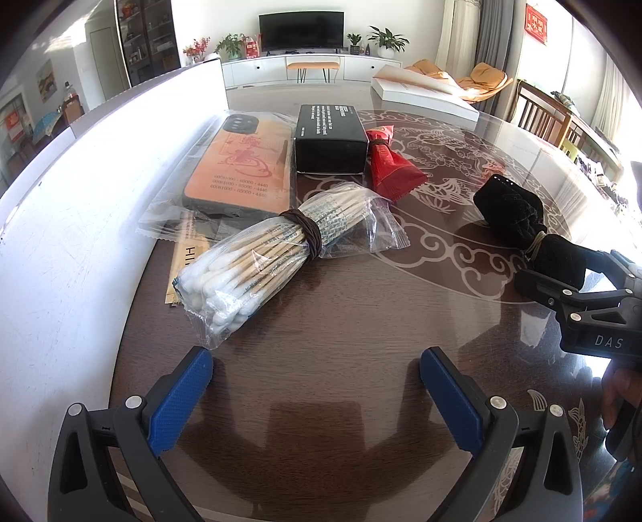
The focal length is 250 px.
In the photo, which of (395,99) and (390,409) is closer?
(390,409)

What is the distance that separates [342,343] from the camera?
0.119m

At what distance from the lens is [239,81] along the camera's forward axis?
1992mm

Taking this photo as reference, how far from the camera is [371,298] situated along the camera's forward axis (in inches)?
5.22

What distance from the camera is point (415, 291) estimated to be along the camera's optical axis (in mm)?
135

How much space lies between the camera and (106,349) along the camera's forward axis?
0.327 ft

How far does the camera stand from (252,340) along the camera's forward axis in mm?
120

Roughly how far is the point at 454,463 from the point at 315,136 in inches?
8.95

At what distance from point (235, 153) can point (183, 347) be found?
14.7 cm

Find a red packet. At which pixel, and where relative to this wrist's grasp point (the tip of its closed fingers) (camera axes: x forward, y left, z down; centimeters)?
(391,165), offset (3.2, -5.7, -11.8)

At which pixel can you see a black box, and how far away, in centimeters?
(331, 137), 16.8 centimeters

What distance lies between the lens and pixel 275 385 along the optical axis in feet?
0.353

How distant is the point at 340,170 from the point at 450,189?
0.337 feet

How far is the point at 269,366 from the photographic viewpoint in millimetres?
113

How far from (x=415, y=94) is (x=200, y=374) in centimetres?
49.8

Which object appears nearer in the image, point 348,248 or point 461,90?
point 348,248

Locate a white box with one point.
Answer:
(80,225)

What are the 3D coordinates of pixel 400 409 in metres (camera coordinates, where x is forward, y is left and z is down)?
(0.100, -0.040, 0.061)

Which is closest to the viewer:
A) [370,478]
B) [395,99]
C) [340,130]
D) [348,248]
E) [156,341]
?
[370,478]

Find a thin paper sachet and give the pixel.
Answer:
(189,257)

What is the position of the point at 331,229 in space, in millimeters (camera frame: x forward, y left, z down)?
(130, -9, -26)
